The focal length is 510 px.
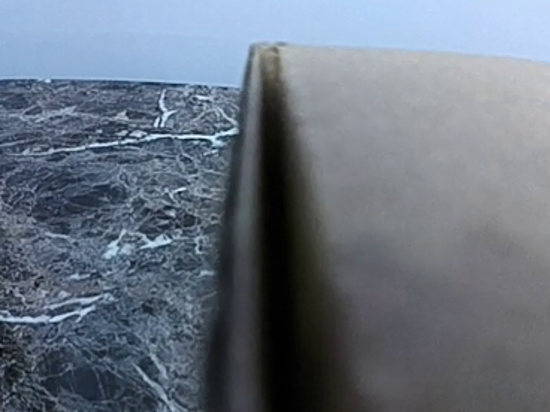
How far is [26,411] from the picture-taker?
0.711ft

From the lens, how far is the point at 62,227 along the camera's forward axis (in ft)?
1.05

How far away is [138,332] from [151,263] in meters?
0.05

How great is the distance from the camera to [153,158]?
0.39 m

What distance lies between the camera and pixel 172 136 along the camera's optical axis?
16.45 inches

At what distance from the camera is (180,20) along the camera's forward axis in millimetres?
486

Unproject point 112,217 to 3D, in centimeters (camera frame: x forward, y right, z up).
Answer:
(33.4, -10.9, -0.6)

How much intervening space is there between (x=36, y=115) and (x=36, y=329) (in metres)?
0.24

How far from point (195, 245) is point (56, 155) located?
15.1 centimetres

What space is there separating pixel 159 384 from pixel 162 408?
1.4cm

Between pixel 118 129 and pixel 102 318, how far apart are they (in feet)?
0.66

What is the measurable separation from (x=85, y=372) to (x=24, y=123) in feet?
0.88

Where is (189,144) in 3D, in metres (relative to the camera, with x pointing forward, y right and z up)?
(0.411, -0.069, 0.051)

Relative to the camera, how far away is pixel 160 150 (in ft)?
1.31

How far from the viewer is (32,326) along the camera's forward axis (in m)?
0.26

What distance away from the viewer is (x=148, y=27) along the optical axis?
48.9cm

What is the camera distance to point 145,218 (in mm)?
336

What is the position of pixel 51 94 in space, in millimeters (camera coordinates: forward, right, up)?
(458, -214, 112)
